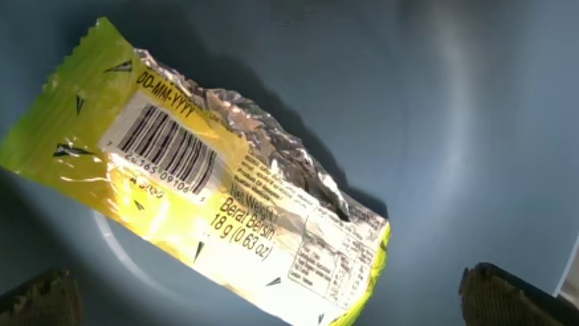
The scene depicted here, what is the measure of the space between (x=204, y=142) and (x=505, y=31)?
0.335 feet

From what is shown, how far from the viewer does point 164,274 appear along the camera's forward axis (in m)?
0.150

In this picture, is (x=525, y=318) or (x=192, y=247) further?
(x=192, y=247)

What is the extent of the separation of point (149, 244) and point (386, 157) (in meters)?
0.092

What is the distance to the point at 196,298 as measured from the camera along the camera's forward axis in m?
0.155

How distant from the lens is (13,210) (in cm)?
11.1

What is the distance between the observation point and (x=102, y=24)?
0.345 ft

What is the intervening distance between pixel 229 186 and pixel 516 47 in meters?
0.102

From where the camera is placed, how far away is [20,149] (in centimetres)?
10.0

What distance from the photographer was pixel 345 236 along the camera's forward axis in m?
0.148

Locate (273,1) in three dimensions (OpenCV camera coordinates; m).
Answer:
(-0.005, -0.051, 0.133)

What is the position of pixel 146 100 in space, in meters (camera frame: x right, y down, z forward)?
(-0.037, -0.016, 0.109)

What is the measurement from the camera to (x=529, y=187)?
0.157 meters

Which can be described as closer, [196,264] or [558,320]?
[558,320]

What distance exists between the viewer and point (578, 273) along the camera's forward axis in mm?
213

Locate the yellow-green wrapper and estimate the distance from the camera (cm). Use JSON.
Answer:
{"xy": [195, 212], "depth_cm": 11.6}

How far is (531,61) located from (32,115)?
0.148 meters

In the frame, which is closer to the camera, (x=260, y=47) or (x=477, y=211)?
(x=260, y=47)

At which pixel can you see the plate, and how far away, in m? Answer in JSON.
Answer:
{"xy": [436, 54], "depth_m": 0.154}
